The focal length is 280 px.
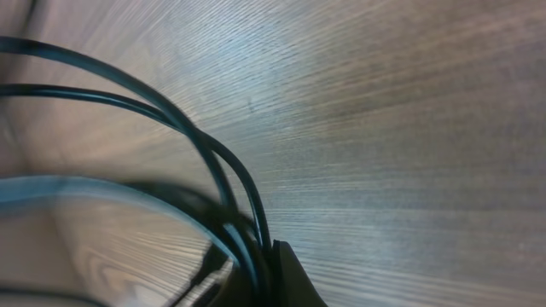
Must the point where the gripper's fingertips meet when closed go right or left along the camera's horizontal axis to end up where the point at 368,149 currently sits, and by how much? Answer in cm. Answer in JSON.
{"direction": "right", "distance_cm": 6.2}

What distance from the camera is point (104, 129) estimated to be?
0.374m

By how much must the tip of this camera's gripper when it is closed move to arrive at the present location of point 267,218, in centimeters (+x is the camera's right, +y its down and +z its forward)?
(-0.2, 2.3, 14.8)

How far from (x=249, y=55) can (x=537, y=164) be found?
17.6 centimetres

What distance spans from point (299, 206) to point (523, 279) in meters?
0.135

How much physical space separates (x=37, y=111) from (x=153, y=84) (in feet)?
1.291

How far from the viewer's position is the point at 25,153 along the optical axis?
0.655 m

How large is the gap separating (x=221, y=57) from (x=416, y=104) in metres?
0.145

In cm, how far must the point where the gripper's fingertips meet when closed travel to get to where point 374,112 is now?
11.0

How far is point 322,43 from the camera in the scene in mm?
169

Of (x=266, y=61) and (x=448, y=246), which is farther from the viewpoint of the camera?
(x=266, y=61)

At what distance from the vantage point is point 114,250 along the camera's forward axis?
1.633ft

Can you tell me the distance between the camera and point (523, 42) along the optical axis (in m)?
0.119

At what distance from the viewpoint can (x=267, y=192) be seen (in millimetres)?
233

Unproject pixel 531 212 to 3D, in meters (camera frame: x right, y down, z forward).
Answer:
(0.129, 0.030, 0.135)

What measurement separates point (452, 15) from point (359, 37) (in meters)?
0.044

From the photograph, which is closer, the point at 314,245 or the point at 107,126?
the point at 314,245

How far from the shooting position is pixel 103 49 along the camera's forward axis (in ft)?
1.035

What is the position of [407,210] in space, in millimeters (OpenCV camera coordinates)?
(85, 35, 170)

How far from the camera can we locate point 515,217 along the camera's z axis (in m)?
0.139

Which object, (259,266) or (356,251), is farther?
(356,251)

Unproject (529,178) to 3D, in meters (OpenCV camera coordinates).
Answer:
(0.124, 0.012, 0.131)

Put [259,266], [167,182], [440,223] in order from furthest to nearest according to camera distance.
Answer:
[167,182]
[440,223]
[259,266]

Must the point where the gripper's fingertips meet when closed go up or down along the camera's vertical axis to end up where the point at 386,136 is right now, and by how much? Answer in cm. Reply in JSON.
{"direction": "up", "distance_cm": 4.4}

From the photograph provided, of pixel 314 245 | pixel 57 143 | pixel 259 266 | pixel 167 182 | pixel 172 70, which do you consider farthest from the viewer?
pixel 57 143

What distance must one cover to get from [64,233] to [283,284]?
2.666ft

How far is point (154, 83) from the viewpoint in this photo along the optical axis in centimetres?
27.9
